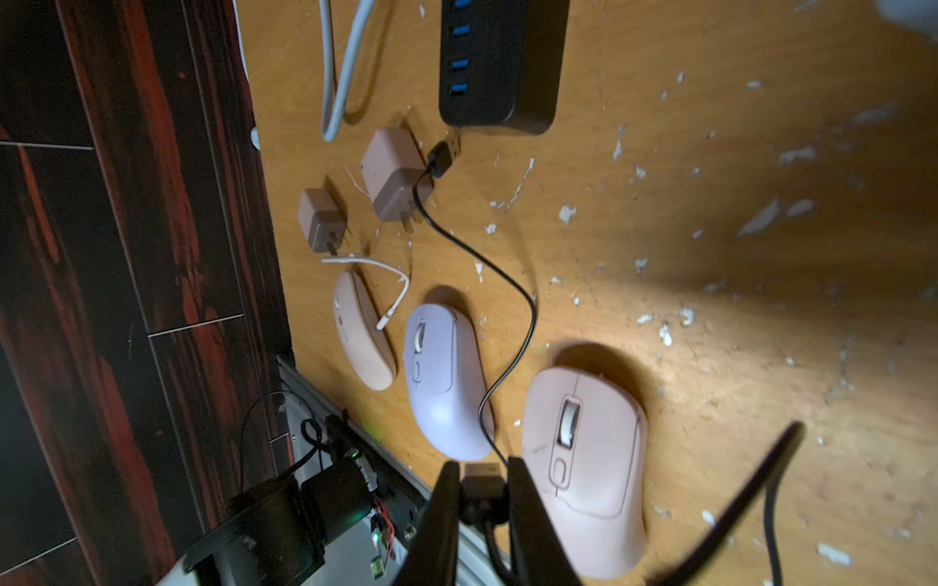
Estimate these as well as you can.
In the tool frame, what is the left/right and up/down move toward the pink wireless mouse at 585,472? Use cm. 4.3 right and 4.3 down
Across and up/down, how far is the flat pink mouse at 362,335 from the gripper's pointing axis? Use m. 0.105 left and 0.075 down
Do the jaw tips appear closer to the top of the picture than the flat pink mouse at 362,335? no
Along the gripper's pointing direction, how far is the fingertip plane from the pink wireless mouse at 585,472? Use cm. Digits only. 3.4
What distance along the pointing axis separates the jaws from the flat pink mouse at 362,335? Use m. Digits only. 0.180
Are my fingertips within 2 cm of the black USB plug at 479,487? yes
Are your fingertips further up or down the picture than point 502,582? up
